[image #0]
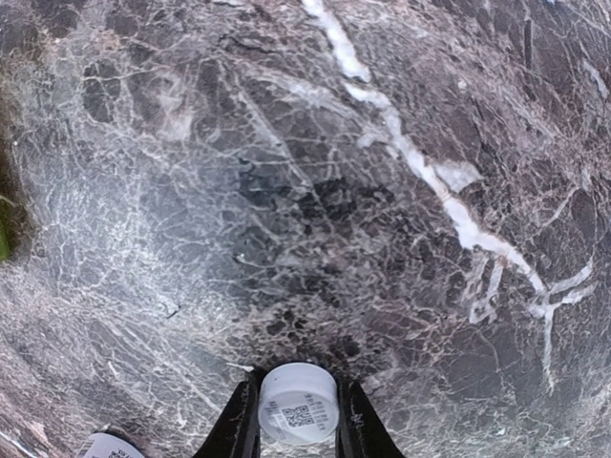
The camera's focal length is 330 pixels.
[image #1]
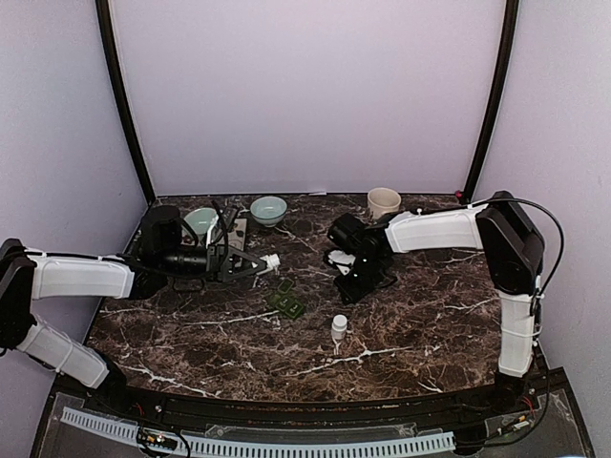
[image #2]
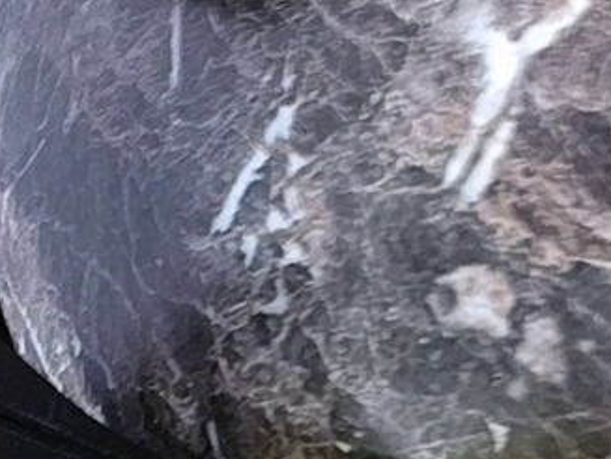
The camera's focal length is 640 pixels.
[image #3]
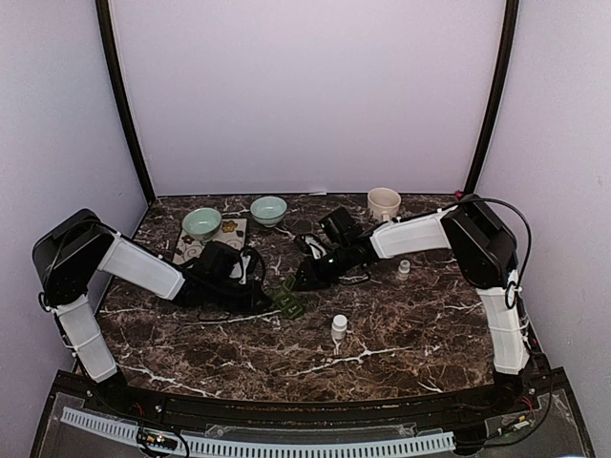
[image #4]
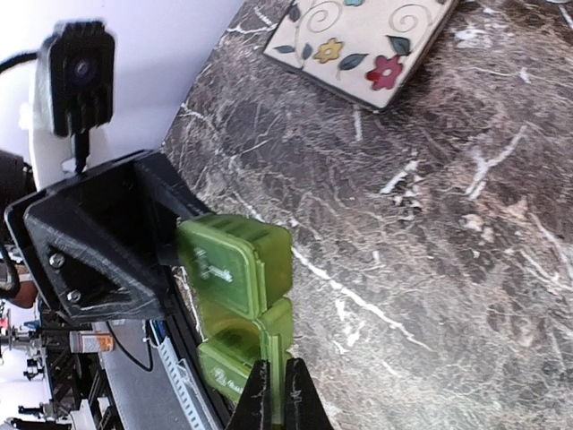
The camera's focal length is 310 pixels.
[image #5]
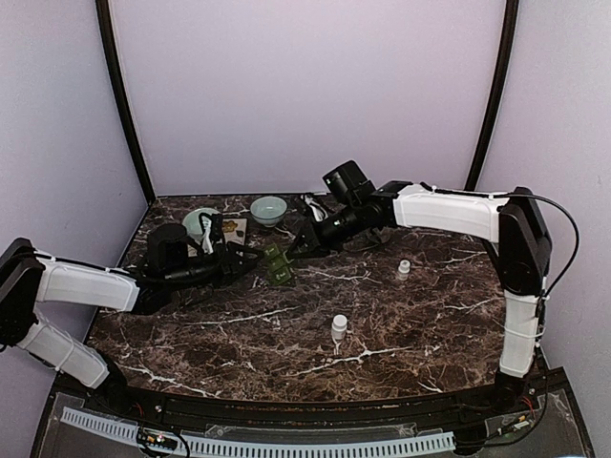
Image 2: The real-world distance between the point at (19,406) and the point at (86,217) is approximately 10 cm.
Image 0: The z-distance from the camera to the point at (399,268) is 9 cm.
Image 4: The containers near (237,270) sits 10 cm from the camera.
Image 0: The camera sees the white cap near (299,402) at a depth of 8 cm.
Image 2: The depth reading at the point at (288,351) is 14 cm.
